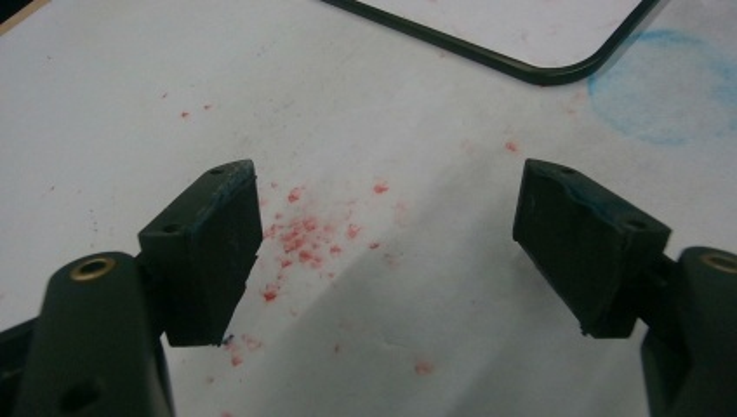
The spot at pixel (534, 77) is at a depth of 13.3 centimetres.
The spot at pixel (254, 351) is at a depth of 11.6 centimetres.
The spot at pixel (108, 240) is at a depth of 15.4 centimetres.
